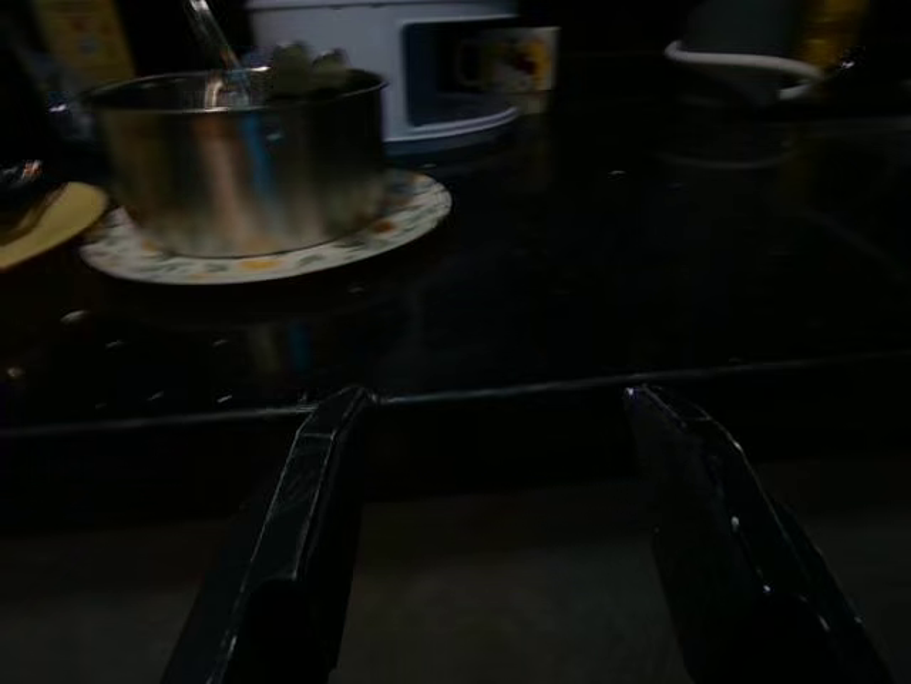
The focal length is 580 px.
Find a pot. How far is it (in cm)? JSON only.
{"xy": [235, 163], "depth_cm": 25.9}
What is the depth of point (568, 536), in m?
0.27
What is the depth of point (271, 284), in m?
0.27
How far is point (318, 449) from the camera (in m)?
0.08
